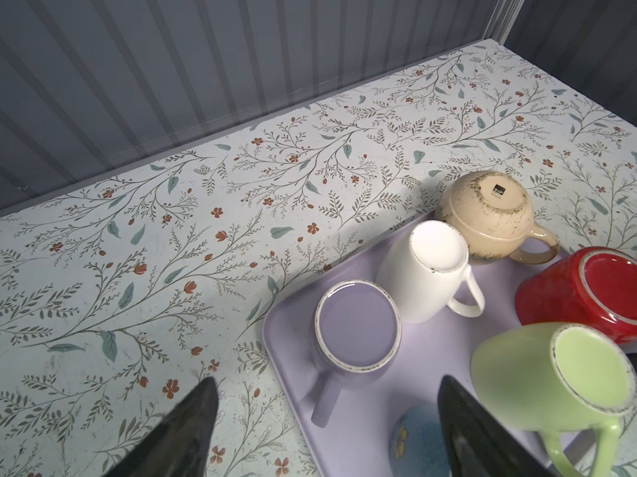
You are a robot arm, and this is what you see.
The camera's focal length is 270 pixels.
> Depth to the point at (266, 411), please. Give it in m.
Around 0.274m.
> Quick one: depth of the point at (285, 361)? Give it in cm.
Around 29.3cm.
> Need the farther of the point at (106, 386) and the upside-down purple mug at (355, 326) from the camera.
The point at (106, 386).
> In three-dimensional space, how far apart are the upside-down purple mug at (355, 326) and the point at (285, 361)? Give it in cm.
Around 11.0cm.
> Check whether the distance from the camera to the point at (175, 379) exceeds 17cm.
Yes.
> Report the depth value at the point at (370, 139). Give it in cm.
Around 46.3cm.
